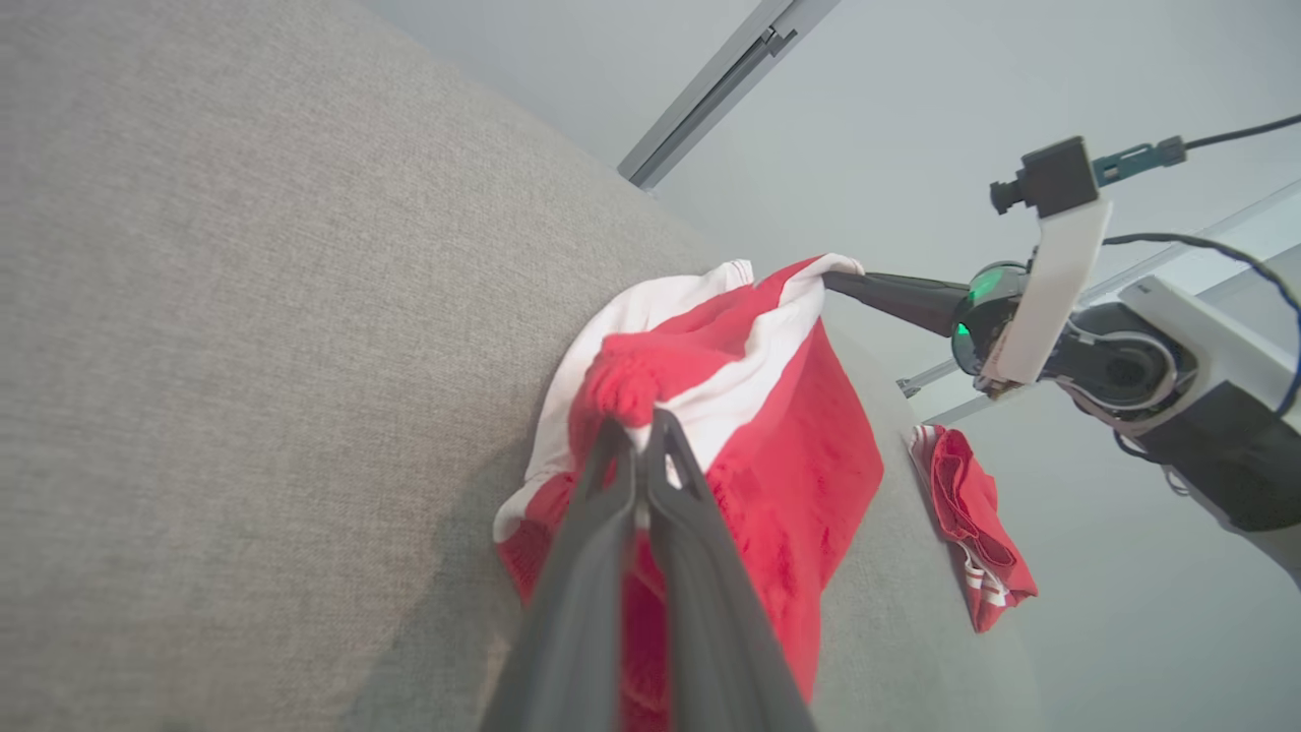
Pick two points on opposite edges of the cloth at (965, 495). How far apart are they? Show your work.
True size: about 16.8 cm
Opposite edges: (940, 426), (1006, 609)
Size in pixels = sqrt((1006 - 940)^2 + (609 - 426)^2) = 195 px
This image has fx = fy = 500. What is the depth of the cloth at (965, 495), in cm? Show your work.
Depth = focal length * true size / size in pixels = 500 * 16.8 / 195 = 43.1 cm
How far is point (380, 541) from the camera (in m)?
0.132
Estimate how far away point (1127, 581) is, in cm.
99.9
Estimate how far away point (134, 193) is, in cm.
12.8
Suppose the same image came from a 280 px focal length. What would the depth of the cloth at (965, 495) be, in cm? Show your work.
Depth = focal length * true size / size in pixels = 280 * 16.8 / 195 = 24.1 cm
